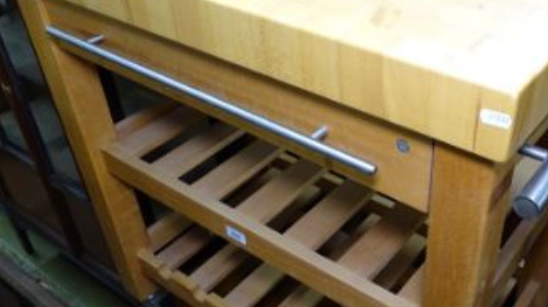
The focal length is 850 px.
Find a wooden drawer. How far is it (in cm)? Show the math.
Pixel: (268, 103)
Edges: (47, 7), (429, 179)
Size in pixels = sqrt((429 - 47)**2 + (179 - 7)**2) = 419 px
Physical size ~ 49.4 cm
Distance from the camera = focal length * physical size / size in pixels = 850 * 49.4 / 419 = 100.2 cm
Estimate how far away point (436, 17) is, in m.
0.909
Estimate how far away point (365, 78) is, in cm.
88.4
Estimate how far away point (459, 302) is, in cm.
98.7
